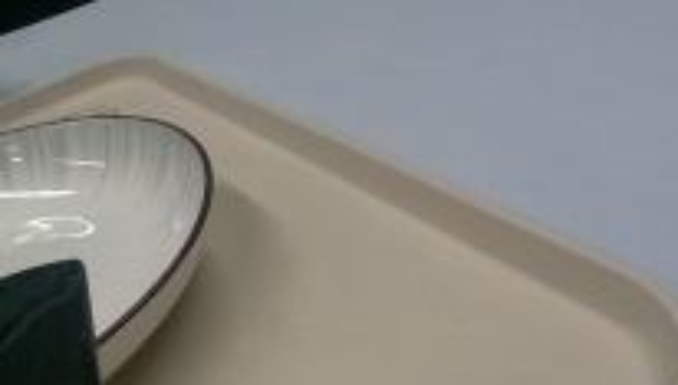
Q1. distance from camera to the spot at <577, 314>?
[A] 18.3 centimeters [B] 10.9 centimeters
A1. A

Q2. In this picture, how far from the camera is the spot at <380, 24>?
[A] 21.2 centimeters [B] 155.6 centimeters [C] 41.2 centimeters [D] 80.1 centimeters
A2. C

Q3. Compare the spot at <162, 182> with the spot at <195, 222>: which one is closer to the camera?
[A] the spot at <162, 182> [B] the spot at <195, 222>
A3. B

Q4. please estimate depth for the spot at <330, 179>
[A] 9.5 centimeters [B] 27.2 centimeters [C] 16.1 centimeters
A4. B

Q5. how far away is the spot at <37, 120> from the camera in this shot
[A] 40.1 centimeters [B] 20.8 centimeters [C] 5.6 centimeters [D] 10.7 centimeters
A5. A

